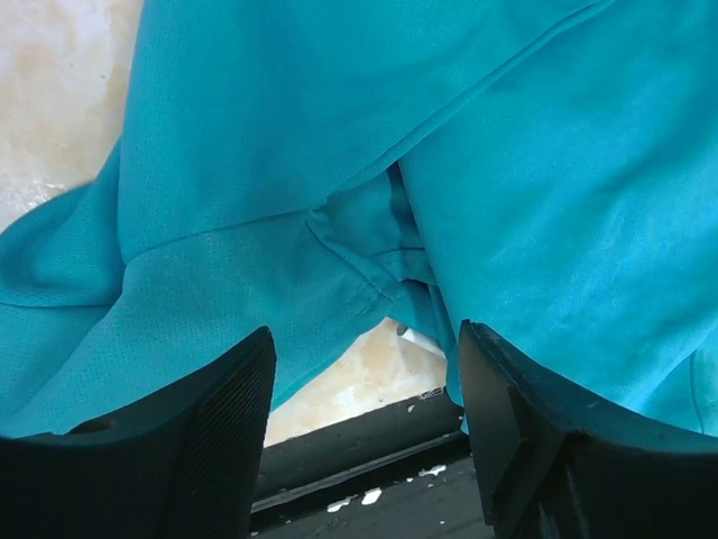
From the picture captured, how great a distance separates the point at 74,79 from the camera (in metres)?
0.163

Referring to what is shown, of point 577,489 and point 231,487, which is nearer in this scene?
point 577,489

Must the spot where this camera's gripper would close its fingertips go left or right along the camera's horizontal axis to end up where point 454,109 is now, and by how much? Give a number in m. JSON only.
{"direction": "right", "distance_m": 0.028}

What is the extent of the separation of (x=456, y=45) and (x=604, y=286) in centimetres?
12.0

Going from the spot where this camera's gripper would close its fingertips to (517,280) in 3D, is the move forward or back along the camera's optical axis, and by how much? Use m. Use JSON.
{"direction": "forward", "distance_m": 0.042}

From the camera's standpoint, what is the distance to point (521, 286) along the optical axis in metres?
0.192

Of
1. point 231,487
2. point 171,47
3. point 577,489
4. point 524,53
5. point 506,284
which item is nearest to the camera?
point 577,489

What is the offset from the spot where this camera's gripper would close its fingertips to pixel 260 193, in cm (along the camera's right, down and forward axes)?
(-3.4, -4.3, 0.0)

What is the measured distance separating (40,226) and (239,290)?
7.2cm

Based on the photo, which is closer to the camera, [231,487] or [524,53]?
[231,487]

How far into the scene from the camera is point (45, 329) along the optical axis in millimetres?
158

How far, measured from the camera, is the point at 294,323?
168 millimetres

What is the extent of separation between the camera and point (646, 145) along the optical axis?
0.646 feet

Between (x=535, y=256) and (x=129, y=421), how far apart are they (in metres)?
0.161

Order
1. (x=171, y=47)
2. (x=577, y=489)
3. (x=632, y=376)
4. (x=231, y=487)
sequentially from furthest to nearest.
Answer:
(x=632, y=376), (x=171, y=47), (x=231, y=487), (x=577, y=489)

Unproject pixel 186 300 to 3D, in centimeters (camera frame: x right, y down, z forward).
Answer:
(-5.2, 0.9, 14.9)

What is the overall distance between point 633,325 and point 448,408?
92 mm

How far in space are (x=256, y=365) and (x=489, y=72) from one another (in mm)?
120

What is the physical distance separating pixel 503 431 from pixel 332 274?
0.249 ft

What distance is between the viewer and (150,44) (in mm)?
141

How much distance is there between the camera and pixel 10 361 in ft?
0.523

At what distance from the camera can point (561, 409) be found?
0.083 metres

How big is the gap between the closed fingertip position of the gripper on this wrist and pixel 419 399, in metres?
0.091

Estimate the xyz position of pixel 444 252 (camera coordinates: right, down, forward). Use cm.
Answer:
(3.2, -0.6, 17.7)

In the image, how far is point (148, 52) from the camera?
0.464ft

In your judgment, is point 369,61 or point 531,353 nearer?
point 369,61

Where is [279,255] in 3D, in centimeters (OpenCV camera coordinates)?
(-2.5, -0.4, 15.4)
